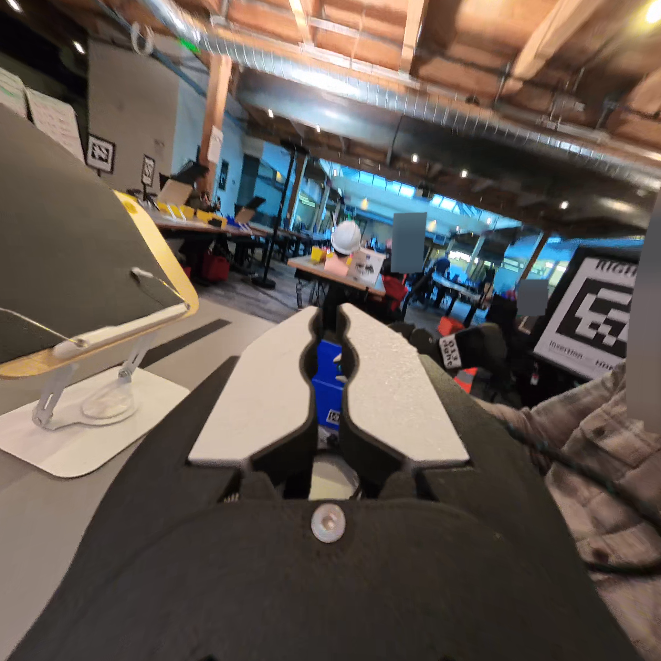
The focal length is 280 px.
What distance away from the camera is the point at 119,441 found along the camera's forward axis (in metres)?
0.405

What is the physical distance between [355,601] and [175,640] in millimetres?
25

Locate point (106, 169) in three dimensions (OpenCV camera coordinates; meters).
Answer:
(-2.435, -1.746, 3.015)

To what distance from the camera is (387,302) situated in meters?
2.754

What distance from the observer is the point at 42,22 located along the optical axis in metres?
4.752

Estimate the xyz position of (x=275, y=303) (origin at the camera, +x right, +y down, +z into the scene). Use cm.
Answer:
(-72.3, -36.0, 365.1)

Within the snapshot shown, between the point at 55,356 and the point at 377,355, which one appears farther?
the point at 55,356

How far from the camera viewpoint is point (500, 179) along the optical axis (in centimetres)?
409.8

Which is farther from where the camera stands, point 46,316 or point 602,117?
point 602,117

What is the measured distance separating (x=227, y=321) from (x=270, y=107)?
15.269 feet

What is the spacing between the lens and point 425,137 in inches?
154.18

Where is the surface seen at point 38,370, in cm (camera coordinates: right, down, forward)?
(-29.6, 4.1, 28.1)

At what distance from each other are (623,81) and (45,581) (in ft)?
17.216

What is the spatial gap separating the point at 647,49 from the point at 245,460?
15.524ft

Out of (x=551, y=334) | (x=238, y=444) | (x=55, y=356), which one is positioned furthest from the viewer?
(x=551, y=334)

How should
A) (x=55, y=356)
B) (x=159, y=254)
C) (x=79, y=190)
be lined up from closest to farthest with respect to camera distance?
(x=55, y=356) < (x=79, y=190) < (x=159, y=254)

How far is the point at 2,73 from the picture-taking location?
3.294 ft

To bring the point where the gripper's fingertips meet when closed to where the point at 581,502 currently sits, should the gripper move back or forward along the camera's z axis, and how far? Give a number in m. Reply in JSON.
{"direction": "forward", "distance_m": 0.196}

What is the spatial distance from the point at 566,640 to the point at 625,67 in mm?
4920

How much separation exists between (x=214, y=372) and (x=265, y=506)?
1.87 inches

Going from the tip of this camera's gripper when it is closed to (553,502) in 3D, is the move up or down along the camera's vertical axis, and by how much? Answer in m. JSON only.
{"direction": "down", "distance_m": 0.045}

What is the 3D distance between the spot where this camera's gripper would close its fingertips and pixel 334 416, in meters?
0.461

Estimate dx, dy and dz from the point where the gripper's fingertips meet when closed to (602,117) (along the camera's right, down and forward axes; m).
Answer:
(3.210, -2.498, 3.125)

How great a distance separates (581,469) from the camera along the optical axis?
357 mm

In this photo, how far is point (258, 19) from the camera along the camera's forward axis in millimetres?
3635

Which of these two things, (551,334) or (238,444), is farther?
(551,334)

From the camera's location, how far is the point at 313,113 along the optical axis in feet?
13.374
